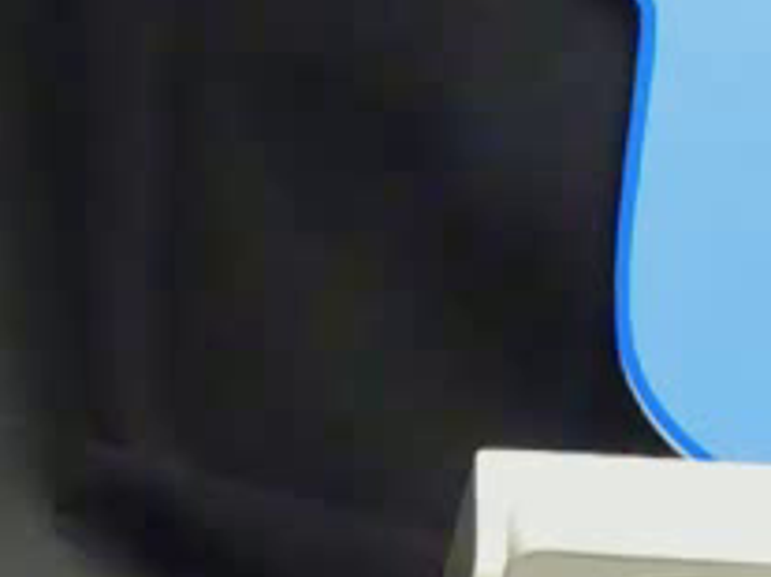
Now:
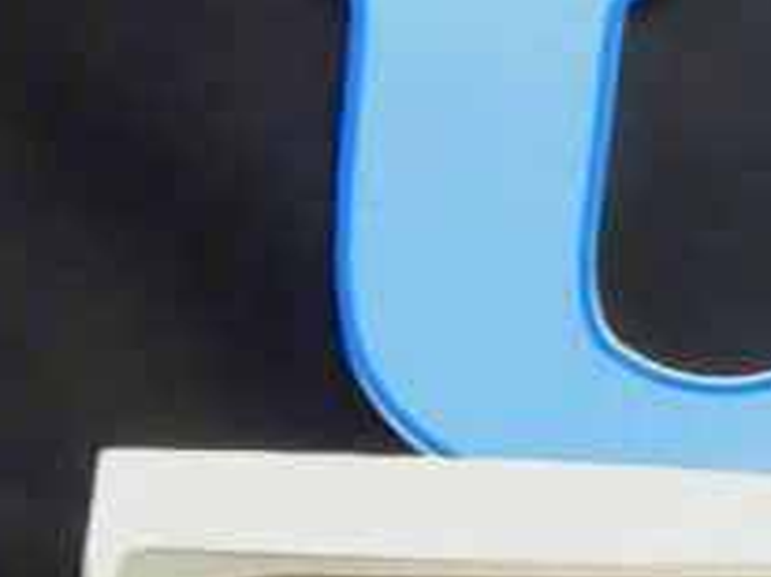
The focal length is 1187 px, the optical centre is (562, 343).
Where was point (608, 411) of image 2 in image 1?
out of view
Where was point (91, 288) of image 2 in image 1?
[347, 287]
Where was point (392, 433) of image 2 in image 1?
[662, 440]
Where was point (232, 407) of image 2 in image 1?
[497, 411]
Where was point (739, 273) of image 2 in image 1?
out of view
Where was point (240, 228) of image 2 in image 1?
[517, 233]
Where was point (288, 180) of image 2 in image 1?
[570, 187]
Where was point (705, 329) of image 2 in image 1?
out of view
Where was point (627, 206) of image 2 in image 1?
out of view
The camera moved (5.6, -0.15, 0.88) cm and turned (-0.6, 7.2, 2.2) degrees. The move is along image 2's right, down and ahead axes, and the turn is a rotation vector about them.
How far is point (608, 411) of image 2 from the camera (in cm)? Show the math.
Match in image 1: out of view, so can't triangulate
Depth by eye ≈ 51.3 cm
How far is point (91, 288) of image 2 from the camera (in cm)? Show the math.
Match in image 1: (347, 287)
Lens distortion: too large to triangulate
Depth by eye ≈ 54.1 cm
